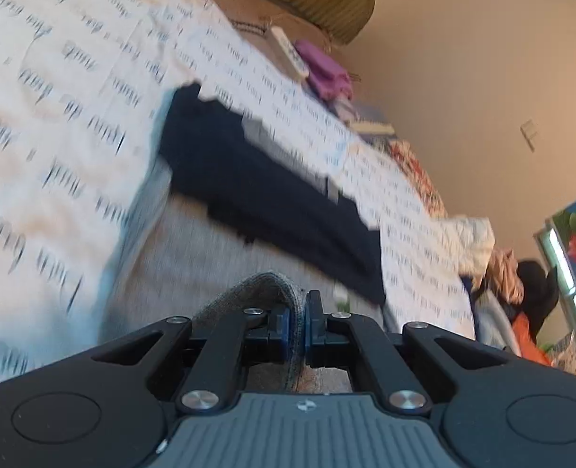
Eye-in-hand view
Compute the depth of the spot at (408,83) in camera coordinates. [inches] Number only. 76.4
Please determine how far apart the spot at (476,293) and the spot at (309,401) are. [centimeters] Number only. 114.1
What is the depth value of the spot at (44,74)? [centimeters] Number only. 22.2
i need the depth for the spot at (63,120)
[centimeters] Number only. 22.7
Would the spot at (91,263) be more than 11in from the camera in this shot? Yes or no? No
